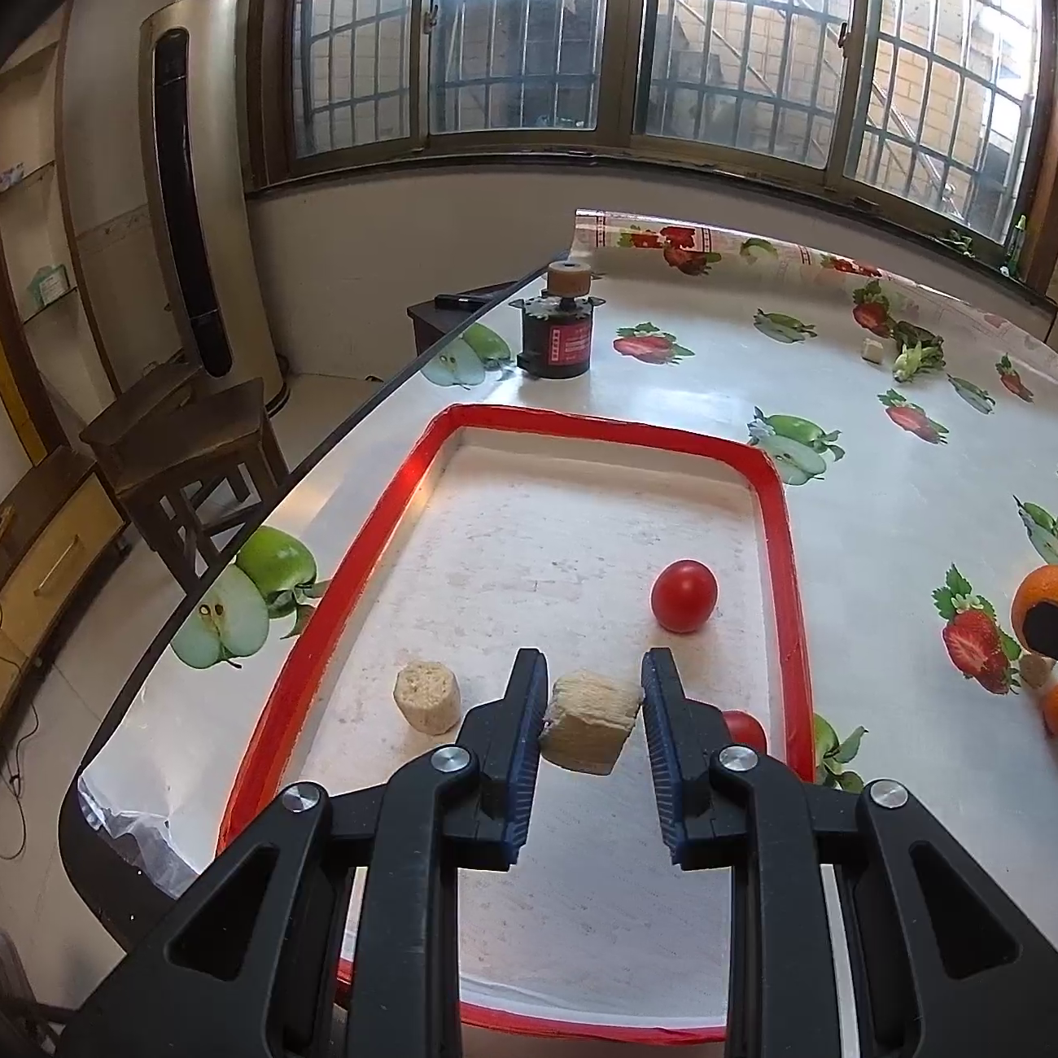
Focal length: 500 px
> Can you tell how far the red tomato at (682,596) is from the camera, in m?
I'd estimate 0.217 m.
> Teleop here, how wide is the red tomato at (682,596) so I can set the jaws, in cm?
Probably around 2.9 cm.
